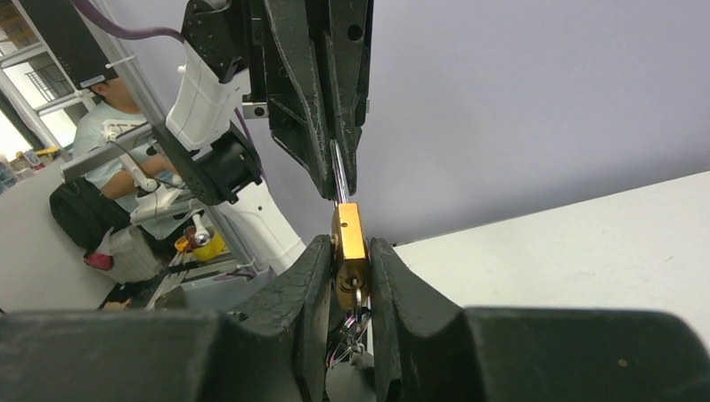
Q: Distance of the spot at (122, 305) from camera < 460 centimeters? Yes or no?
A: yes
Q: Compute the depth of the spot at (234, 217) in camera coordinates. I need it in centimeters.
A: 55.0
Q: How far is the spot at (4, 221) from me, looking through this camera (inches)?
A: 82.7
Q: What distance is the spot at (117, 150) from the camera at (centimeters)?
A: 94.0
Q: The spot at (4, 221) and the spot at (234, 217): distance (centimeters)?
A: 233.1
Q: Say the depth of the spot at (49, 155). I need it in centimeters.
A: 248.9
